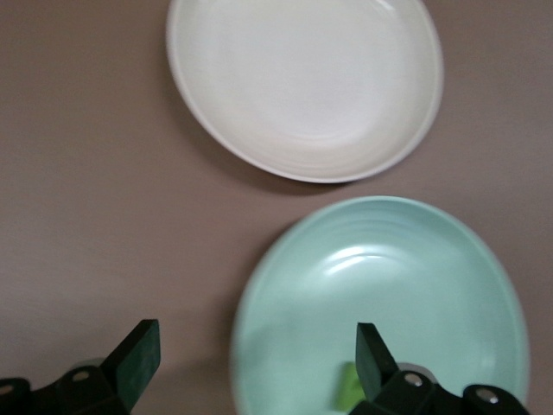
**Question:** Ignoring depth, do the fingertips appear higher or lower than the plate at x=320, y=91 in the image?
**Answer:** In the image, the fingertips appear lower than the plate at x=320, y=91.

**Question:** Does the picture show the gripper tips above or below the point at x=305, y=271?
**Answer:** In the picture, the gripper tips are below the point at x=305, y=271.

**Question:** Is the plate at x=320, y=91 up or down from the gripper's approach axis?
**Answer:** You'd move up.

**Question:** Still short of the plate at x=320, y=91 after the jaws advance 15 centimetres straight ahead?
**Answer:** No.

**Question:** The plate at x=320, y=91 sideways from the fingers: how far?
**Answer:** Something like 4.1 centimetres right.

